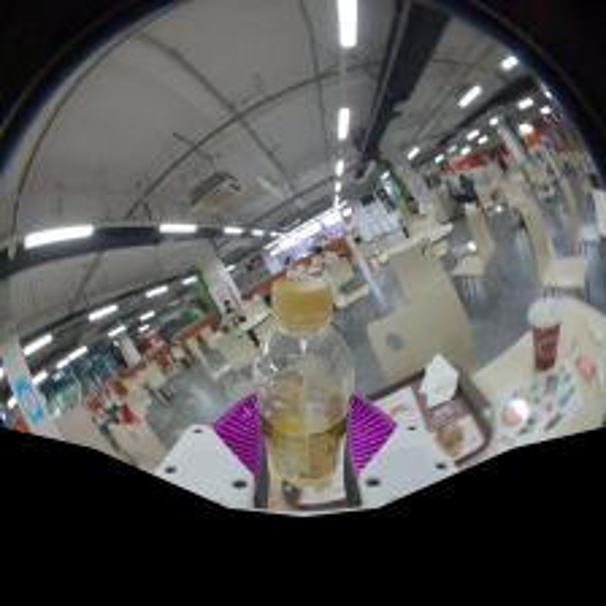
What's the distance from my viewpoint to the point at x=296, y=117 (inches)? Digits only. 131.4
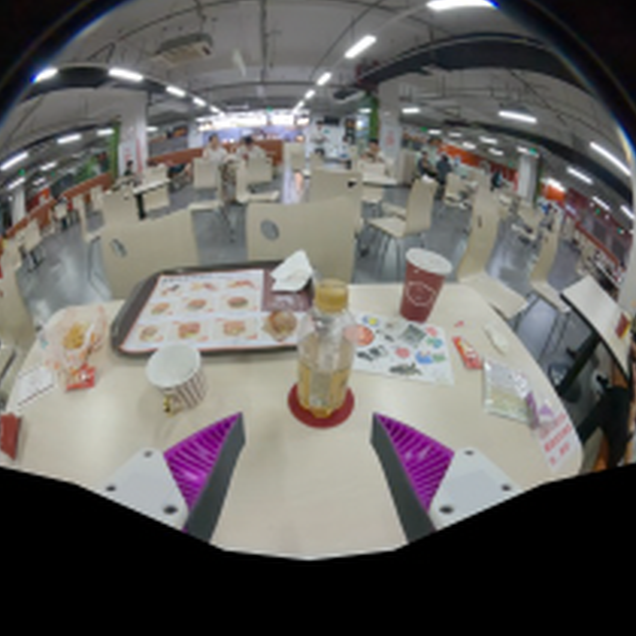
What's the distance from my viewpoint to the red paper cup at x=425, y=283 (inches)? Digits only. 17.3
